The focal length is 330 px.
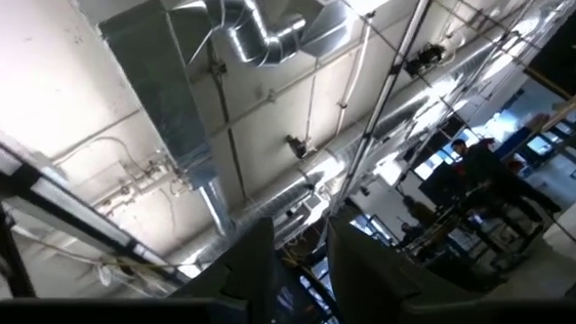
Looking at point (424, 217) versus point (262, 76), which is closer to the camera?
point (262, 76)

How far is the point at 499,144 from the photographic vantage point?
5077 millimetres

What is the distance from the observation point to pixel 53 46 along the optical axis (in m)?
1.808

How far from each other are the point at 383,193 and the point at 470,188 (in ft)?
4.761

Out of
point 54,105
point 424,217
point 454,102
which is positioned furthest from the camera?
point 454,102

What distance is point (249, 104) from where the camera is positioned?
3159 mm

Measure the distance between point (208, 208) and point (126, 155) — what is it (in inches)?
53.65

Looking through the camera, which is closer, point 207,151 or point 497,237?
point 207,151

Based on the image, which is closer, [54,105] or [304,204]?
[54,105]

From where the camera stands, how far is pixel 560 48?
252.2cm

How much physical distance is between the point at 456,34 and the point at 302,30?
2.874m

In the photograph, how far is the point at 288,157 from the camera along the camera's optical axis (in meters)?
4.366

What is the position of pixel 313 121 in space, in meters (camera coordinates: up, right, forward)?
(0.488, 0.299, 4.065)

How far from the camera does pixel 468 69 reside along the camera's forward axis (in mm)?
4963

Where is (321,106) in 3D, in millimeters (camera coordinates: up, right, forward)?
(649, 383, 3917)

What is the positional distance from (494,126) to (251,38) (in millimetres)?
4488

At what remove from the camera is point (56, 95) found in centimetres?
199.6

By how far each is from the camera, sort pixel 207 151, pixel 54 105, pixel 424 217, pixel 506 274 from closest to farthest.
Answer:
pixel 54 105, pixel 207 151, pixel 506 274, pixel 424 217

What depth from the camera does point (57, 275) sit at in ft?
10.045

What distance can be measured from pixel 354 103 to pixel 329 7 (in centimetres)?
200.3

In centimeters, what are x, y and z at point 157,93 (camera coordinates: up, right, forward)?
(43.9, -84.4, 211.1)

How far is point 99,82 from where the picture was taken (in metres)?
2.114

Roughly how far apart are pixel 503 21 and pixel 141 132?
4.796 meters
